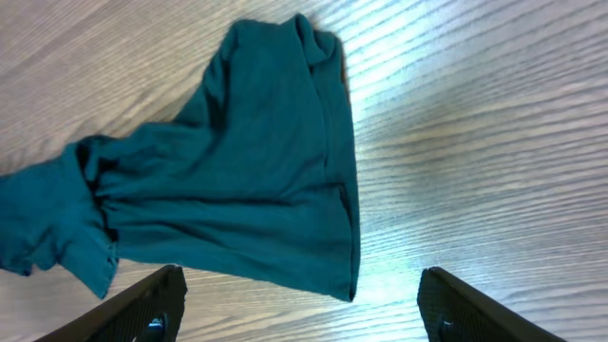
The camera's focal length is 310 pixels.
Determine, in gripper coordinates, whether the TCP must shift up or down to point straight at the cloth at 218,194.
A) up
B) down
B) down
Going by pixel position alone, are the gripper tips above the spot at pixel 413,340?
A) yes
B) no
A) yes
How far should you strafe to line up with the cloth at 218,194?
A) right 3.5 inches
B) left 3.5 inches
B) left 3.5 inches
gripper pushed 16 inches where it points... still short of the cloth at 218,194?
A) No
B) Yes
A) No
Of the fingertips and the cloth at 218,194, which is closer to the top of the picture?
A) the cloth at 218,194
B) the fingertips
A) the cloth at 218,194
